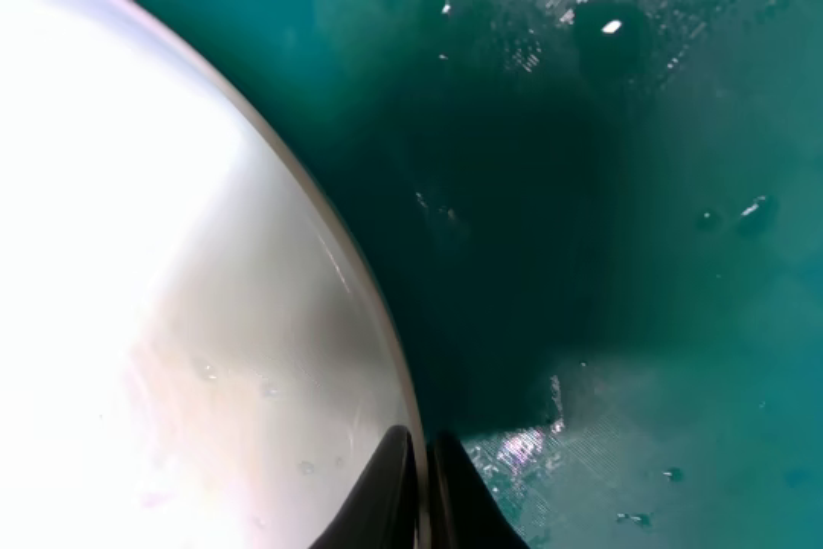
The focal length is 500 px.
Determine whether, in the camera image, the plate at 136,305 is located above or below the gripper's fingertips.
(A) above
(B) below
(A)
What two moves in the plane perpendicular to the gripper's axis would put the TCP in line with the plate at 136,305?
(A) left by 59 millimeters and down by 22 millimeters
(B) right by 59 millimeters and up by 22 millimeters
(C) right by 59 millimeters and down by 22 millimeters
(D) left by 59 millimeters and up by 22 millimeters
(D)
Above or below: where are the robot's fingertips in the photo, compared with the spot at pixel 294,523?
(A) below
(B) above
(B)
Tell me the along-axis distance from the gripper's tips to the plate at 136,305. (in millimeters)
18 millimeters
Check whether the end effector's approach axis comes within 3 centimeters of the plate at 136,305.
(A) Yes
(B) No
(B)
